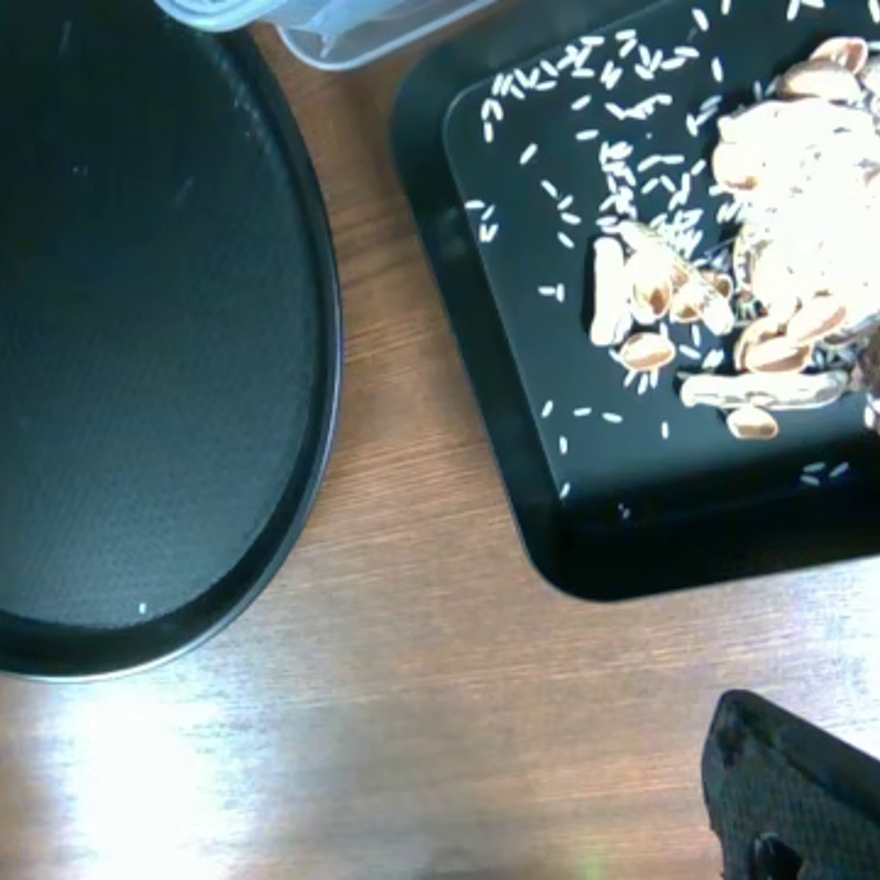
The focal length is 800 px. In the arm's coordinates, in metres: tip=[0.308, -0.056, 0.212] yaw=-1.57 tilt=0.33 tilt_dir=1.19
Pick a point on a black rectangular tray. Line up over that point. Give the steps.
Black rectangular tray: pixel (688, 512)
Where the gripper would land: (506, 368)
Gap right in the image ≈ 0.068 m
Gap up in the image ≈ -0.049 m
Image right, in the arm's axes = (cos(yaw), sin(yaw)) = (cos(-1.57), sin(-1.57)) = (0.001, -1.000)
Image up, in the arm's axes = (-sin(yaw), cos(yaw)) = (1.000, 0.001)
Move = gap right * image right + gap up * image up = 0.068 * (0.001, -1.000) + (-0.049) * (1.000, 0.001) = (-0.049, -0.068) m
Goal = tip + move = (0.308, -0.056) + (-0.049, -0.068) = (0.259, -0.124) m
Distance to move = sqrt((-0.049)^2 + (-0.068)^2) = 0.084 m
Lined up before the move (within 0.02 m)? 0.084 >= 0.02, so no
